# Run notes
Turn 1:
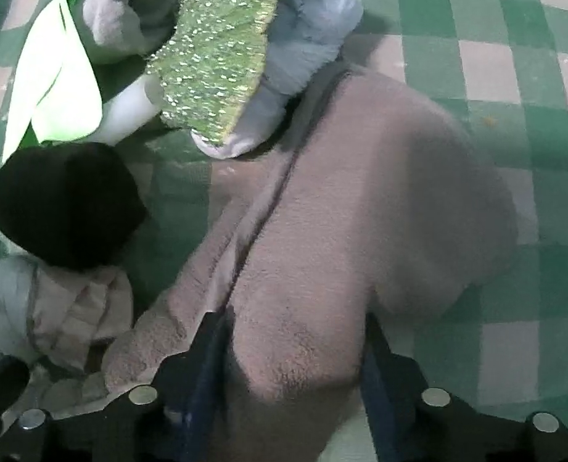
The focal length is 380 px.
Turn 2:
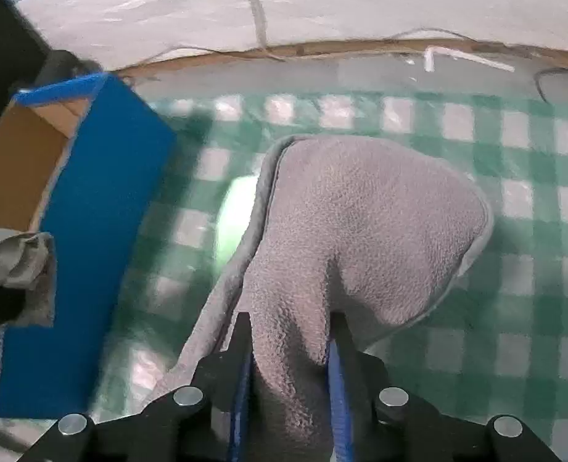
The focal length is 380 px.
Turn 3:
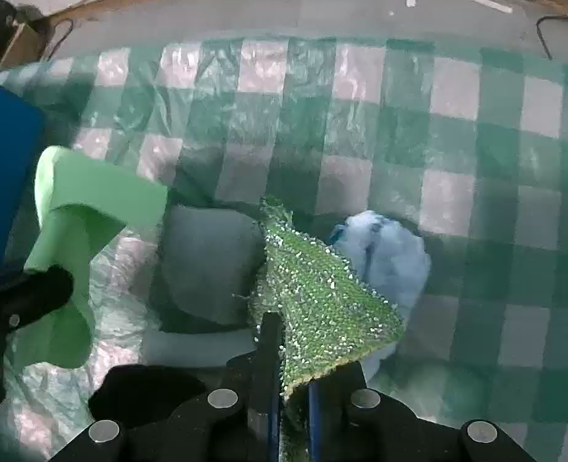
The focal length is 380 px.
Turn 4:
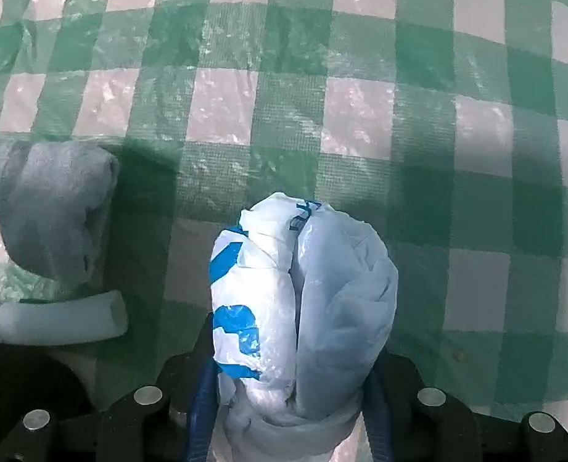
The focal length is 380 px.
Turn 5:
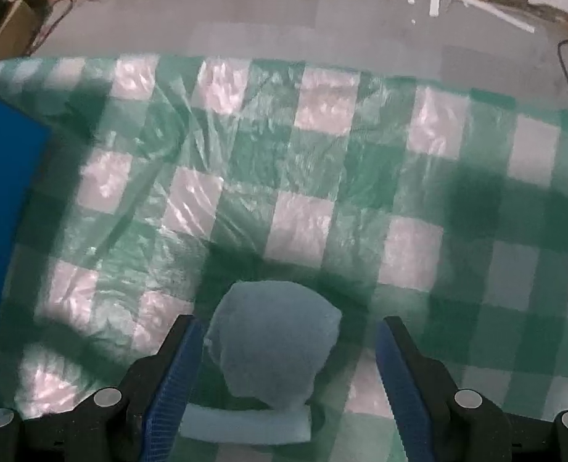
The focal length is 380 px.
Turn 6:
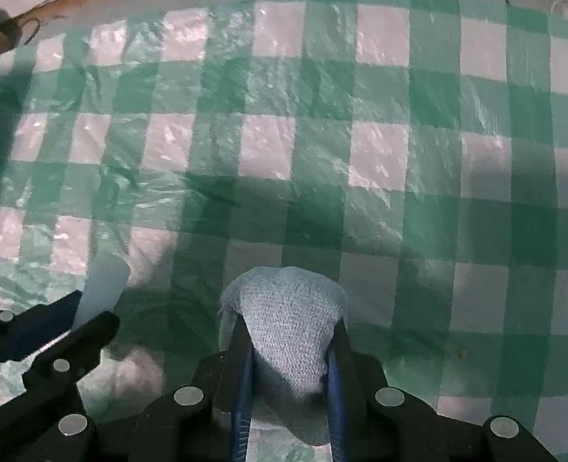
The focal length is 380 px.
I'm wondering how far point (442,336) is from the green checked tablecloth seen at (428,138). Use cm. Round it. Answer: 10cm
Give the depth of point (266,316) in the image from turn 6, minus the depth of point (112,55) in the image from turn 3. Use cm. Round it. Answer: -13cm
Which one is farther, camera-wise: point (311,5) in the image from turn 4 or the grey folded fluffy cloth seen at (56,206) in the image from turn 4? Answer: Point (311,5) in the image from turn 4
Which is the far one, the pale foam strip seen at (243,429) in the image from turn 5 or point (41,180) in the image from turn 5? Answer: Point (41,180) in the image from turn 5
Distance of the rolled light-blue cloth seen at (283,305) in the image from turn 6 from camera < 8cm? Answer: No
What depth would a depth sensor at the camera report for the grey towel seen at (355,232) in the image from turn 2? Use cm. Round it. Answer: 11cm
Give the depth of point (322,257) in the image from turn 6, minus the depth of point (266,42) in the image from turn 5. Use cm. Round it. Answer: -45cm
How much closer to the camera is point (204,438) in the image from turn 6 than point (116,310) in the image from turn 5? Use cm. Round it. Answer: 12cm
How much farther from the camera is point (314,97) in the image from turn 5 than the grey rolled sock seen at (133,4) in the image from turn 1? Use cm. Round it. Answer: 5cm
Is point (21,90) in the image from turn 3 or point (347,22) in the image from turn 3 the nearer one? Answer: Point (21,90) in the image from turn 3
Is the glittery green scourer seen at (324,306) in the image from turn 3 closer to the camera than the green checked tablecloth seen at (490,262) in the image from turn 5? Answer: Yes
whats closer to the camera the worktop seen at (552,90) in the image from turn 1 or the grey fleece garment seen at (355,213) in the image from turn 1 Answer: The grey fleece garment
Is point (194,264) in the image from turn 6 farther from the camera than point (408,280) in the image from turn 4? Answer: Yes
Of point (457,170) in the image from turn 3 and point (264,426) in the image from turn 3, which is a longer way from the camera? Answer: Point (457,170) in the image from turn 3
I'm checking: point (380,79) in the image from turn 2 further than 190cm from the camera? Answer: No
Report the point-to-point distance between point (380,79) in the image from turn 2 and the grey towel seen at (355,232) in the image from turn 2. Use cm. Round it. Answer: 83cm
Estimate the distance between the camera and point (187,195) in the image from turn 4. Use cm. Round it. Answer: 16cm
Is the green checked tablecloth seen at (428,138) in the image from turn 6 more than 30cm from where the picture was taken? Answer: No
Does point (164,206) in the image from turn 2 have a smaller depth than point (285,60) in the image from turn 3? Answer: No
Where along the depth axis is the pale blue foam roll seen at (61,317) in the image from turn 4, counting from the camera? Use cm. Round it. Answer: 14cm
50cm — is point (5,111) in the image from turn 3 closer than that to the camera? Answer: Yes
